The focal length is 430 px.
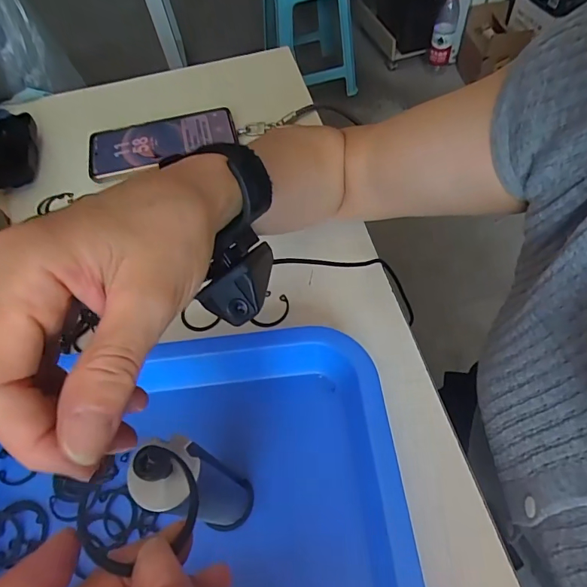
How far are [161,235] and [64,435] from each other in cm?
7.2

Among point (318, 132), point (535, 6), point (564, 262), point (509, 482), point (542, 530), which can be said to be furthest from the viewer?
point (535, 6)

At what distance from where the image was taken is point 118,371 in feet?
0.443

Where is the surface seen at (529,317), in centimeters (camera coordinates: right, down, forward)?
(13.2, 1.4, 23.9)

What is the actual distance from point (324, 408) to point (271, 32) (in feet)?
6.965

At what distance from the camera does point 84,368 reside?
133 millimetres

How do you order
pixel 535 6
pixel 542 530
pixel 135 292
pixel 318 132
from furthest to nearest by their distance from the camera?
pixel 535 6 → pixel 318 132 → pixel 542 530 → pixel 135 292

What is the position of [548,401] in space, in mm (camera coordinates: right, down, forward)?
(140, 59, 234)

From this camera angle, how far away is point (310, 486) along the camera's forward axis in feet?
0.959

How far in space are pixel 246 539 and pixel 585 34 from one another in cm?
32.9

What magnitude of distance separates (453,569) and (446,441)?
2.94 inches

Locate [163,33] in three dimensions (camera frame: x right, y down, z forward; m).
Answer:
(-0.538, -1.078, 1.768)

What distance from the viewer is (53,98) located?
21.89 inches

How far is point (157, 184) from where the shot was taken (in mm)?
165

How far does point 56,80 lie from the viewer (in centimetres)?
59.0

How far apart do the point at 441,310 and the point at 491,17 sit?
3.765ft

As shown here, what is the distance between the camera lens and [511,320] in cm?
26.1

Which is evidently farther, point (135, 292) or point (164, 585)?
point (135, 292)

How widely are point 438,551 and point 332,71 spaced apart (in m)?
1.719

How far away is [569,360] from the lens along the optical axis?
221 millimetres

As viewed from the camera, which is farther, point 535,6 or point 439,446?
point 535,6

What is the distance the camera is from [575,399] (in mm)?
219

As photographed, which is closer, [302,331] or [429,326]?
[302,331]
